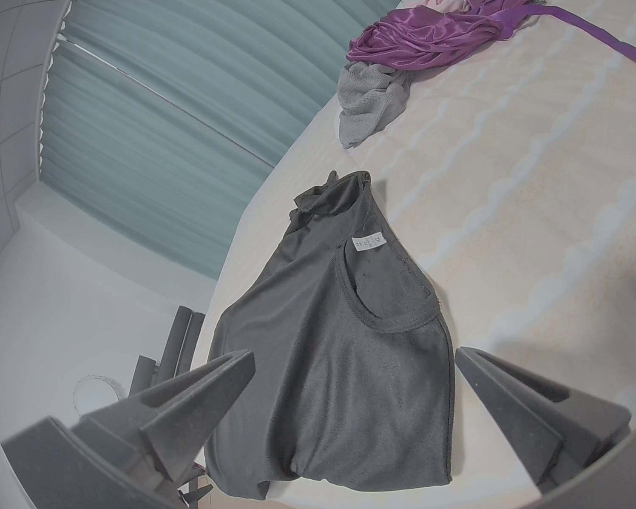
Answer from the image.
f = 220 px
Query: Is it point (437,361) or point (398,182) that's farther from the camera?
Result: Point (398,182).
Query: If I'm looking through this camera, how far away is point (539,231)?
Result: ~9.3 cm.
Query: Determine whether point (427,260) is positioned at a distance of less than 9 cm from the camera. Write 1 for yes and 0 for no.
Result: 0
Query: Please report how much more distance separates the camera from point (289,85) than from point (509,100).
Result: ~112.2 cm.
Query: What's the depth of point (294,47) in this frame?
Result: ~107.7 cm.
Query: Estimate how far point (294,47) lies from point (437,361) in the physical scene.
Result: ~170.1 cm.
Query: distance from point (289,85) to point (427,260)?
Result: ~160.7 cm.
